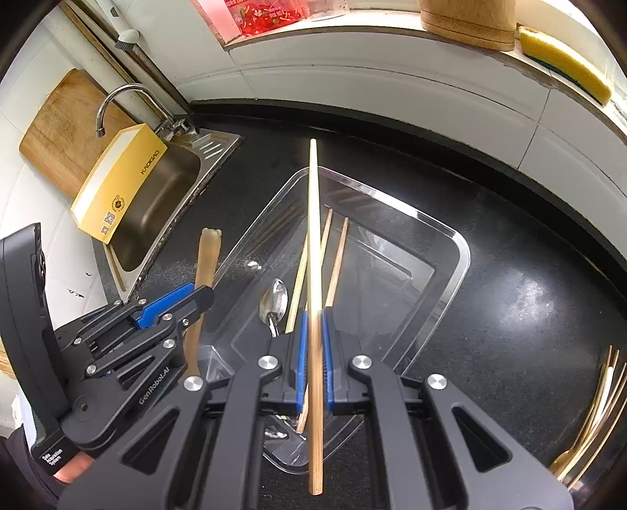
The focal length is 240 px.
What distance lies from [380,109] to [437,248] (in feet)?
0.629

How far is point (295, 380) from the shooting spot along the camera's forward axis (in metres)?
0.072

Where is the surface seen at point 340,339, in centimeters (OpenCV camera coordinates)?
(1.1, 3.4, 9.5)

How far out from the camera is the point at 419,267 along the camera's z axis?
23.1 cm

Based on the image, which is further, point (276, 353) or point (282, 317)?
point (282, 317)

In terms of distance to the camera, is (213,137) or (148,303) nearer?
(148,303)

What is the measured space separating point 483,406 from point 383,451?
0.717 ft

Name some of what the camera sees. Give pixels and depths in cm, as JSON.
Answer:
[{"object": "single wooden chopstick", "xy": [314, 274], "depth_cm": 13.6}, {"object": "metal spoon", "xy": [274, 304], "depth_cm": 24.7}]

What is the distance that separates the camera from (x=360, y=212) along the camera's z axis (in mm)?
261

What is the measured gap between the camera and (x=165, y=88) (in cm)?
45.9

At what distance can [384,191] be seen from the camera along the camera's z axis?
0.276 meters

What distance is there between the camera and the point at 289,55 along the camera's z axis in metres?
0.241

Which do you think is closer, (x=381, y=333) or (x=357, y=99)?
(x=381, y=333)

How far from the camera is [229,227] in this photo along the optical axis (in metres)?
0.328

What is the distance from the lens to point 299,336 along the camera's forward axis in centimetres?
9.6

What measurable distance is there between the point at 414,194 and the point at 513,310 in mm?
176

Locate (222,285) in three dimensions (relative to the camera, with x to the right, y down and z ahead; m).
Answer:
(-0.102, 0.031, 0.251)

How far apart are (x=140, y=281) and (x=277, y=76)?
421 mm
